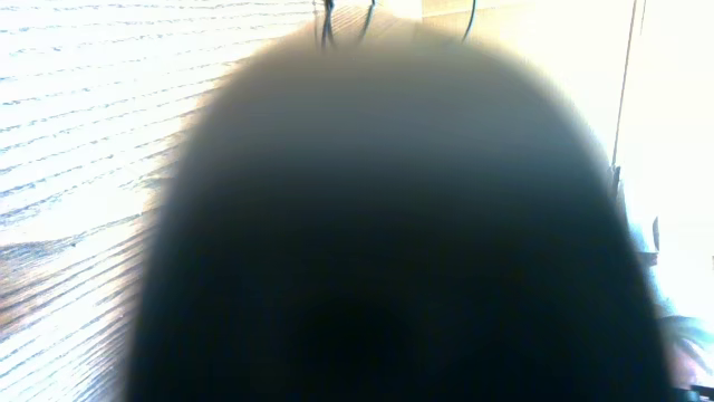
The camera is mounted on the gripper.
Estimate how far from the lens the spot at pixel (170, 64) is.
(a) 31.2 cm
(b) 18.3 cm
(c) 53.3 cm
b
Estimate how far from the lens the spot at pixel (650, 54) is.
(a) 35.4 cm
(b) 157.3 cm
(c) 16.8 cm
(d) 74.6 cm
d
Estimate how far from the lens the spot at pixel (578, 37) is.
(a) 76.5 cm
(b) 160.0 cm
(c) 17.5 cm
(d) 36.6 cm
a
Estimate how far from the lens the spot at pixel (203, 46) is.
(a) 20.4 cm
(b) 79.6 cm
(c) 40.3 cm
a
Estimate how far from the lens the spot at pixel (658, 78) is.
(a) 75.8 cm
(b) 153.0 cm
a
